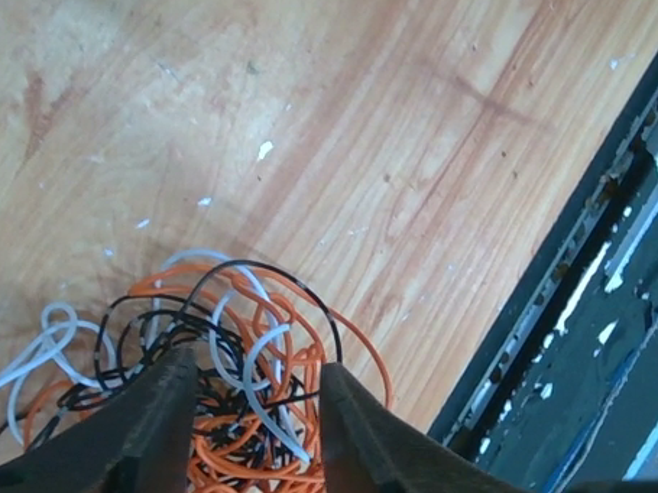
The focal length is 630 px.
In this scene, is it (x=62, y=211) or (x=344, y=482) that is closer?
(x=344, y=482)

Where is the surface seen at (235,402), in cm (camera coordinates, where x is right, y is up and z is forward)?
(-3.1, -5.1, 20.0)

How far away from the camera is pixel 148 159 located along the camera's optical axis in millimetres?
188

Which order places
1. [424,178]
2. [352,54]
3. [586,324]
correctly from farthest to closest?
[586,324]
[424,178]
[352,54]

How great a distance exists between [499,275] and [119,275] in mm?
164

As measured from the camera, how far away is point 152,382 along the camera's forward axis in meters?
0.115

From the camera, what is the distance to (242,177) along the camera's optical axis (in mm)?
205

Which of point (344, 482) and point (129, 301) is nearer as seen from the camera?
point (344, 482)

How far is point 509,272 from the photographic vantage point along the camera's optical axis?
0.281m

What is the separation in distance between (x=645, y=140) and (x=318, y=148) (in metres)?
0.181

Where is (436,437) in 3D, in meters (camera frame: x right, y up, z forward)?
(0.049, -0.089, 0.291)

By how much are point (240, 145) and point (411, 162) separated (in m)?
0.069

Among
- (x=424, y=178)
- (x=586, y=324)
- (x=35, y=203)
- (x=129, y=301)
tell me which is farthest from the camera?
(x=586, y=324)

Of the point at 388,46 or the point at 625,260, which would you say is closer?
the point at 388,46

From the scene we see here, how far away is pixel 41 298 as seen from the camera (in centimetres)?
18.0

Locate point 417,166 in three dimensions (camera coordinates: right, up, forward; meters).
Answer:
(0.032, 0.029, 0.241)

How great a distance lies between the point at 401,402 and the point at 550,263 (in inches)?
3.84

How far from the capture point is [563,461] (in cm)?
33.5

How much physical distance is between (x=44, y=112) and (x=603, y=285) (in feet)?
0.871

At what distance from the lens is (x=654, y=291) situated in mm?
338

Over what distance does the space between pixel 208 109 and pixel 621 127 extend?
19.8cm

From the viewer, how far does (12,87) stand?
16.4 centimetres

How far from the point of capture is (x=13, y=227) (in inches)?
6.74
